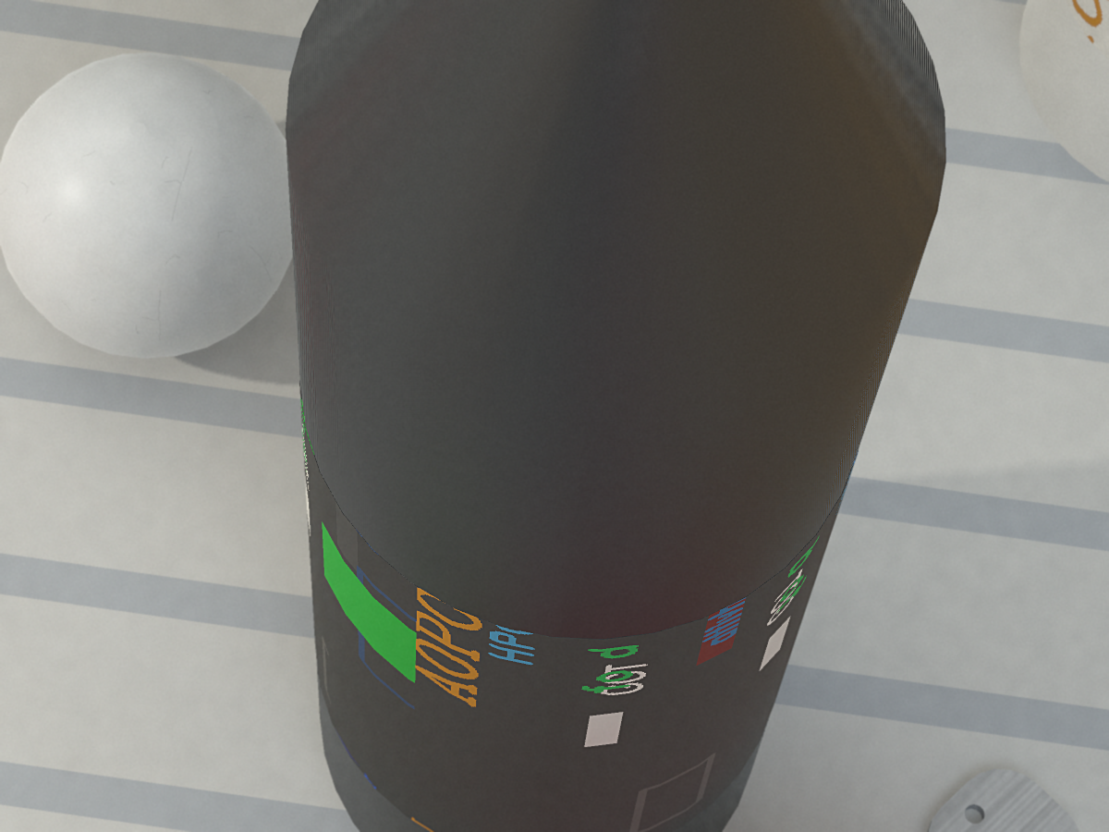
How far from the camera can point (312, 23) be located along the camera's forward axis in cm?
41.4

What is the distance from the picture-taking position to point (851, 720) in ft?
2.055

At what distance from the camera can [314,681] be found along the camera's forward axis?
24.58 inches

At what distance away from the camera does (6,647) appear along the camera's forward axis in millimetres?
624

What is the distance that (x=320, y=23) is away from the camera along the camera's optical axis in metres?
0.411

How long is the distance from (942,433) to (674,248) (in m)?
0.284

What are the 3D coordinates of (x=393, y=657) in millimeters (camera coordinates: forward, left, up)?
(503, 26, -39)

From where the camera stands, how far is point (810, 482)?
442 millimetres

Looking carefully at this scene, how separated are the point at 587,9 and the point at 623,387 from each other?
0.177 ft

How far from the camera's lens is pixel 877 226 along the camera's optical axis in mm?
397

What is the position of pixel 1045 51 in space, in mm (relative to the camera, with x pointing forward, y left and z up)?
(673, -106, 79)

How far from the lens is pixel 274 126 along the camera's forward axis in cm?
62.8

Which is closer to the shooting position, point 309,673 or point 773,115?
point 773,115

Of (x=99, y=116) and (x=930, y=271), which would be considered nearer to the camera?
(x=99, y=116)

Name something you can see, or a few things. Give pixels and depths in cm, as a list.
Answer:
- ball [146,205]: 60.2 cm

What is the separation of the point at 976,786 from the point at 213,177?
0.193 metres

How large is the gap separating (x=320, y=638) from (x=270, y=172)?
110mm

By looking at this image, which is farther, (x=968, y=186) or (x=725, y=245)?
(x=968, y=186)
